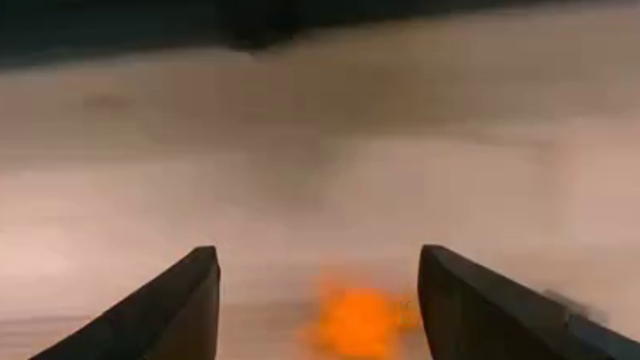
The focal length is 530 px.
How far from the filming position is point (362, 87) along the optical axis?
0.392 feet

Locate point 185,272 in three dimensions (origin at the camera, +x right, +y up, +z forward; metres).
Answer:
(-0.023, -0.016, 0.089)

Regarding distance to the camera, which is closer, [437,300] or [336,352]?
[437,300]

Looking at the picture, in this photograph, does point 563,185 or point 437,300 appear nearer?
point 437,300

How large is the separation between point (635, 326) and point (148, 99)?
121 millimetres

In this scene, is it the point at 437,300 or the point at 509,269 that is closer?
the point at 437,300

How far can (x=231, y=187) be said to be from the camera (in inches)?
4.89

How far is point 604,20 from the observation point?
0.375ft

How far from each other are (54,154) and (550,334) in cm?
11.4

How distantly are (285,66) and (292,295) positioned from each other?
54 mm

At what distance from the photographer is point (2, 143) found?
12.7 centimetres

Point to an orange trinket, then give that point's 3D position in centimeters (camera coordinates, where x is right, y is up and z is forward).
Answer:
(360,323), at (0.9, -3.3, 12.4)

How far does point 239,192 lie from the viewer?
0.408 feet

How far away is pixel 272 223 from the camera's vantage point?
12.5 centimetres

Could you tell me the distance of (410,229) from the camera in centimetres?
12.3

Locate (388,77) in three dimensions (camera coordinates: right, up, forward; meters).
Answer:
(0.015, 0.023, 0.119)

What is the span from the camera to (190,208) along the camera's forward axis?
126 millimetres
